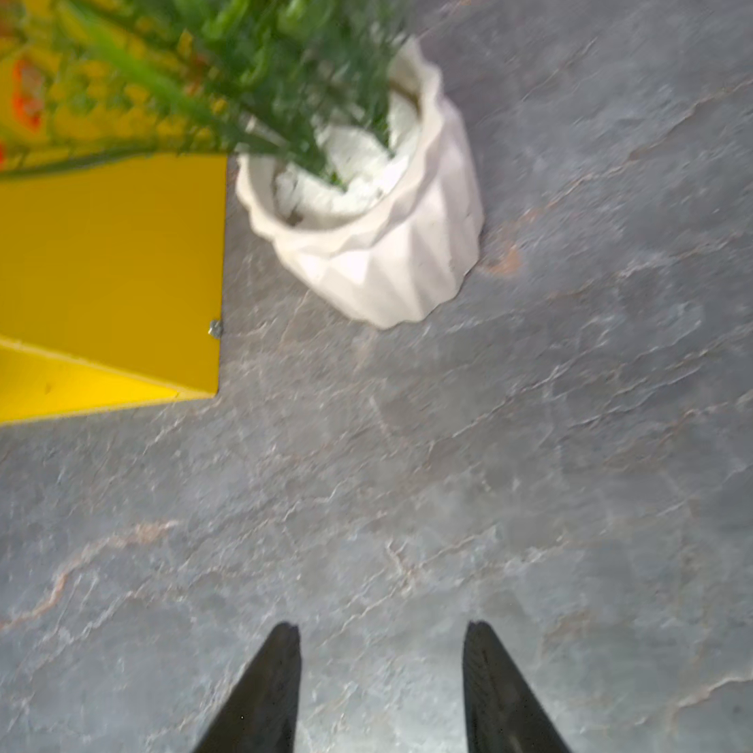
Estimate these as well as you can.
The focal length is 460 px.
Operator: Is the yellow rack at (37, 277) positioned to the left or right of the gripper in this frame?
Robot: left
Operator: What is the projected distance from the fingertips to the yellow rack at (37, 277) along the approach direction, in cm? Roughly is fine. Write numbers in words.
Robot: eleven centimetres
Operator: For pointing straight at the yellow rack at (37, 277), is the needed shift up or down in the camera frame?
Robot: up
